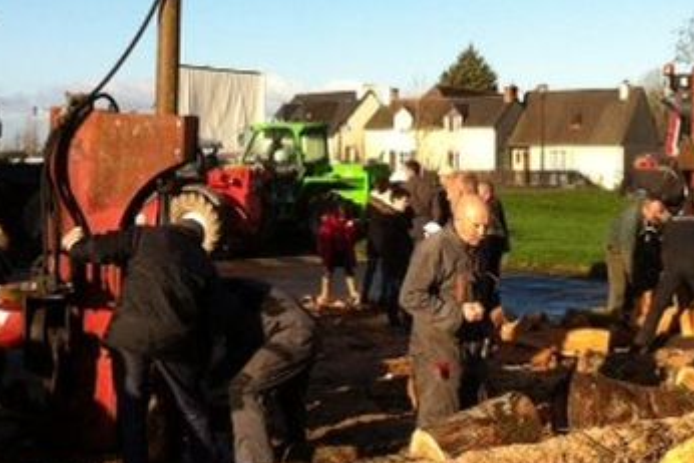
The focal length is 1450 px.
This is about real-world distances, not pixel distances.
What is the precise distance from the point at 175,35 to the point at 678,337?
617cm

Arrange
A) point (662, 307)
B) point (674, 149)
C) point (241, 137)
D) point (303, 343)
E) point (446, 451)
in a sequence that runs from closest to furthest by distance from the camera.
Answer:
point (446, 451) → point (303, 343) → point (662, 307) → point (674, 149) → point (241, 137)

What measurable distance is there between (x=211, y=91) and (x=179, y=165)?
26.4 meters

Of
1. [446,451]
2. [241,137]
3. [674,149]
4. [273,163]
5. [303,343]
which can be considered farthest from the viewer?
[241,137]

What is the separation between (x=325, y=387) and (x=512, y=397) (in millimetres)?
4115

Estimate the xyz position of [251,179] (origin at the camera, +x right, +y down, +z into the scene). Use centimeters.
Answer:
(-151, -83, 2311)

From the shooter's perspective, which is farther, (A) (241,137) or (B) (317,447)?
(A) (241,137)

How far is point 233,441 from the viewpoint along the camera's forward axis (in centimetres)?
775

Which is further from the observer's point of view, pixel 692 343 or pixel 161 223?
pixel 692 343

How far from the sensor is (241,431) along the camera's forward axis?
7262 millimetres

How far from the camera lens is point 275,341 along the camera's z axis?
7.43 m

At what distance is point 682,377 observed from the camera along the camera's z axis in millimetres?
8814

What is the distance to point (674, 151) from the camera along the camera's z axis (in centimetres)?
1433

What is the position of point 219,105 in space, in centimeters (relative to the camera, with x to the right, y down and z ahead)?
(-299, -297, 3439)

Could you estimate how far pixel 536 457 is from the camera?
5773mm

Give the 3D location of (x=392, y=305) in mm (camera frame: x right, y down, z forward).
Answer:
(455, 748, 14628)

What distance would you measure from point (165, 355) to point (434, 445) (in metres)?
1.60

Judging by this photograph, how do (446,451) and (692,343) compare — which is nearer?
(446,451)

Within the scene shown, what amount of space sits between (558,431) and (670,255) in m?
4.15

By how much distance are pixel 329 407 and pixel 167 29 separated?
3.36m

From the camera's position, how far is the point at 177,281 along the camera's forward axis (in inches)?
283

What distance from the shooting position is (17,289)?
25.1 ft

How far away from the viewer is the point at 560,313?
1611cm
